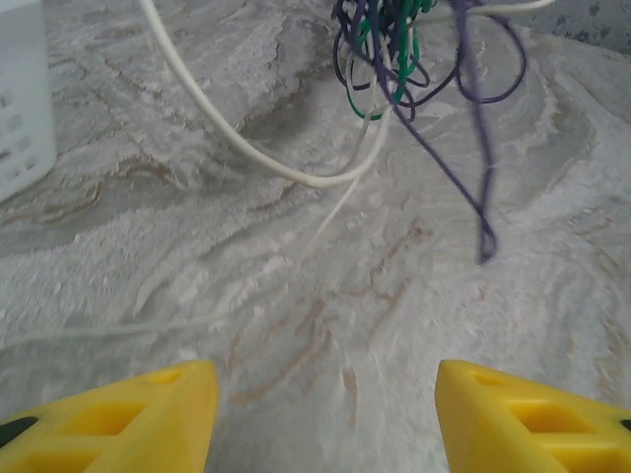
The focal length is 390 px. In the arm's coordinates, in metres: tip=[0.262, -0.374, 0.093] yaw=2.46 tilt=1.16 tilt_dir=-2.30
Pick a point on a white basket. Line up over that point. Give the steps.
White basket: pixel (27, 128)
Going straight down, the gripper lands at: (307, 451)
Error right in the picture ≈ -0.139 m
Error up in the picture ≈ 0.123 m
Picture right, in the arm's axes = (cos(yaw), sin(yaw)) = (cos(2.46), sin(2.46)) = (-0.777, 0.630)
Picture up, in the arm's axes = (-sin(yaw), cos(yaw)) = (-0.630, -0.777)
Move = error right × picture right + error up × picture up = -0.139 × (-0.777, 0.630) + 0.123 × (-0.630, -0.777) = (0.031, -0.183) m
Target = tip + move = (0.262, -0.374) + (0.031, -0.183) = (0.293, -0.557) m
Length of the move = √(0.031² + (-0.183)²) = 0.186 m
Lined up to begin with (within 0.02 m)? 0.186 ≥ 0.02, so no
